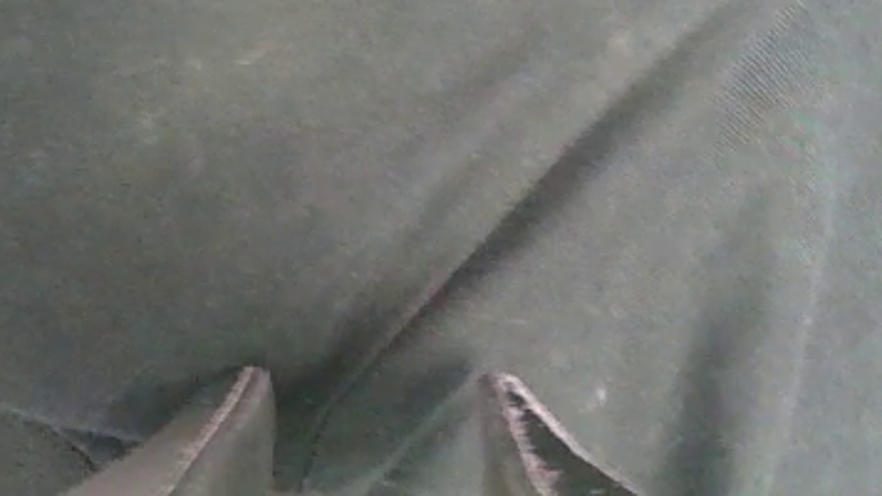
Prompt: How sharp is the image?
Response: Rather blurry and grainy.

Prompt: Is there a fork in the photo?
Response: No, there isn't one.

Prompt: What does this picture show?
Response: It is a close-up of creased grey-green material that looks like fabric, with two pointed shapes with pale pinkish edges at the bottom.

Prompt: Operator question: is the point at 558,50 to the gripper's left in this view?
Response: No.

